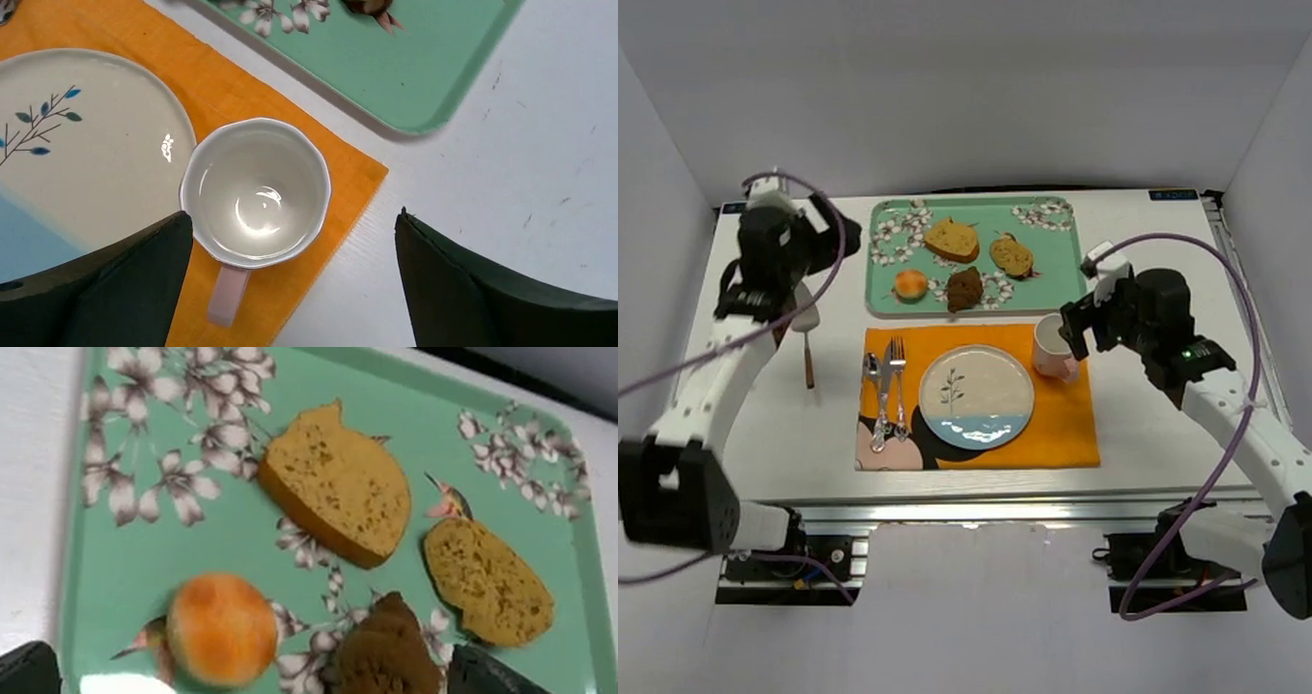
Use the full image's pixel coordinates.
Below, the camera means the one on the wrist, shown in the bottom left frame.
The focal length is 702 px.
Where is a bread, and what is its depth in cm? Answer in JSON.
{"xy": [221, 630], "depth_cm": 38.6}
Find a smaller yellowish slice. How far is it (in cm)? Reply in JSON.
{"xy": [489, 580], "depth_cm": 50.8}
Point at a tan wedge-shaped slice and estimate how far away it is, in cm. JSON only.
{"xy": [337, 481], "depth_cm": 47.0}
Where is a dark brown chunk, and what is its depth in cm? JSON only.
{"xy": [382, 676], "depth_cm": 41.5}
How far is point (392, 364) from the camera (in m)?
0.558
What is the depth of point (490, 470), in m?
0.589
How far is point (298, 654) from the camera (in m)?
0.448
